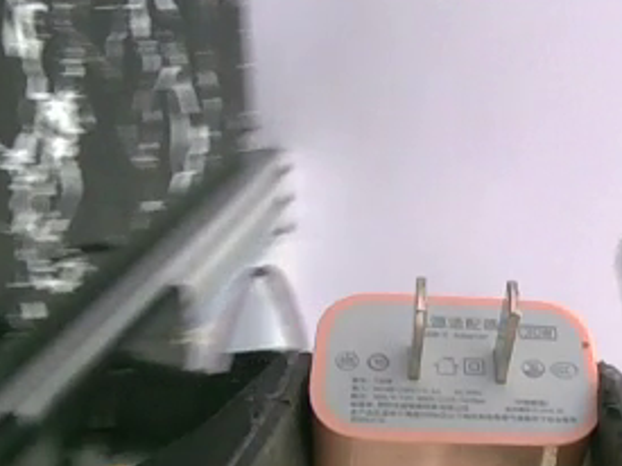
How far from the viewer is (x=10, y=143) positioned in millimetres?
455

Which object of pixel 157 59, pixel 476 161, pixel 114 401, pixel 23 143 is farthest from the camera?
pixel 476 161

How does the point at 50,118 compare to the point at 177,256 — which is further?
the point at 177,256

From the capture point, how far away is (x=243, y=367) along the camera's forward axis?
52.3 cm

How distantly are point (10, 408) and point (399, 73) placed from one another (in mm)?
403

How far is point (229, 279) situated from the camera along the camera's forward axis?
2.389 feet

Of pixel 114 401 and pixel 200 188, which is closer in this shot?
pixel 114 401

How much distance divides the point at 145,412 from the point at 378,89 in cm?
34.8

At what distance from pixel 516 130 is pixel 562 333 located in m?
0.610

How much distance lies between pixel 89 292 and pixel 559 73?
387 mm

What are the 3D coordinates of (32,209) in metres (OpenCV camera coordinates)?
(-0.139, -0.011, 0.478)

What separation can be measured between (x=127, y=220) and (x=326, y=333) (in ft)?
1.487

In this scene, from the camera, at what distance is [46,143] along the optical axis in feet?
1.580

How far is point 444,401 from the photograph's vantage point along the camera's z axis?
0.402ft

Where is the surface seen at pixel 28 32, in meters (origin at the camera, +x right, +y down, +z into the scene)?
(-0.134, -0.096, 0.458)

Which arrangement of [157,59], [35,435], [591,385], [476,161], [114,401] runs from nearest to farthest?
1. [591,385]
2. [35,435]
3. [114,401]
4. [157,59]
5. [476,161]

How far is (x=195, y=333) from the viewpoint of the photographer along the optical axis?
2.203ft

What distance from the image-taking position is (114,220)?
0.553 m

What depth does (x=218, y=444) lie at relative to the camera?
0.104m

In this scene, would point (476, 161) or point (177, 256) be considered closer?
point (177, 256)

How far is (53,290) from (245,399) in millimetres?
403

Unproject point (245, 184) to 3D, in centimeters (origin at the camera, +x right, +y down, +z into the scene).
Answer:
(-5.1, -3.9, 74.4)

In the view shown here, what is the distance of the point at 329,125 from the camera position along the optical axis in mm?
780
